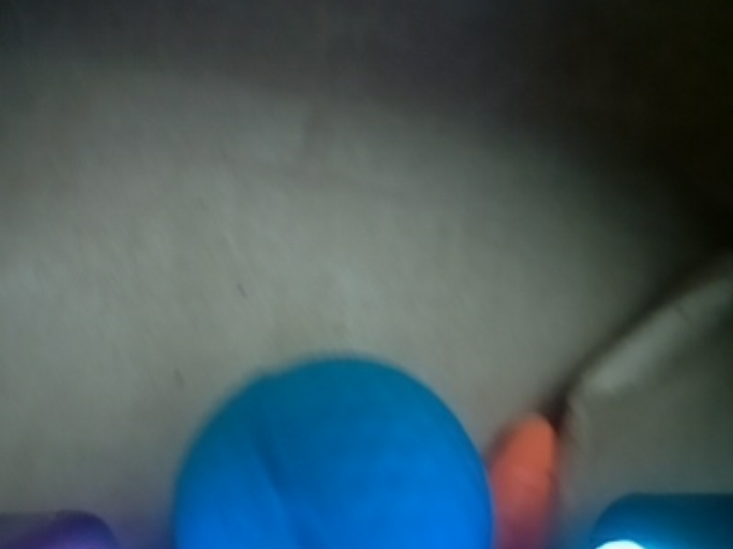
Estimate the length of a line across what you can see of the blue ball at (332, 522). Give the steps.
Actual size ~ 3.6 cm
Endpoints: (175, 534), (490, 511)
Size in the image = sqrt((490 - 175)**2 + (534 - 511)**2) = 316 px
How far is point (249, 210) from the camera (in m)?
0.095
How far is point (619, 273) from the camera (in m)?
0.105
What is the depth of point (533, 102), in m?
0.096
